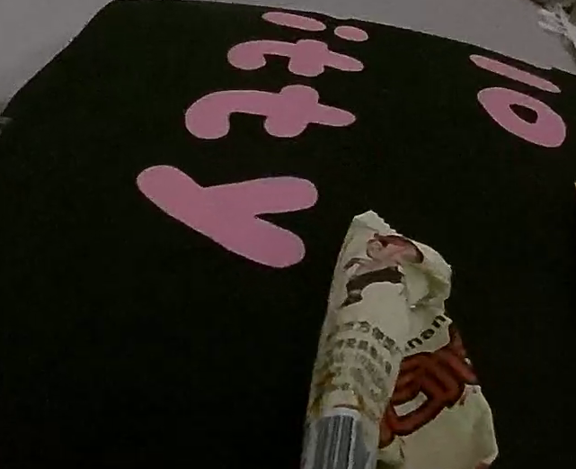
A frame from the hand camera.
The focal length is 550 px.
If you stretched a string from pixel (529, 324) straight to pixel (137, 295), how long would it be in metres? A rough figure will do.

approx. 0.13 m

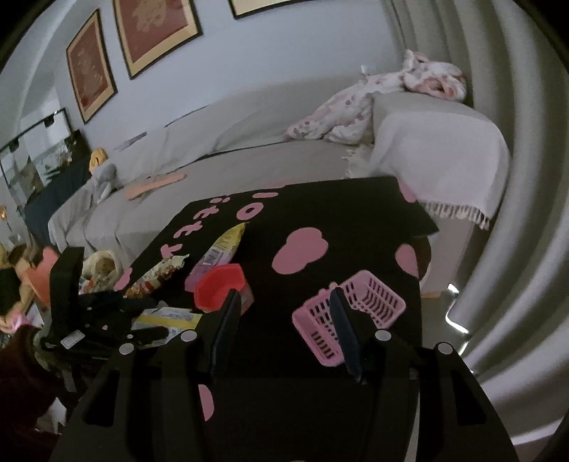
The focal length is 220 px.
If you stretched a string from pixel (148, 143) straight to pixel (141, 216), how long would it be in metres? A rough figure will do.

approx. 0.71 m

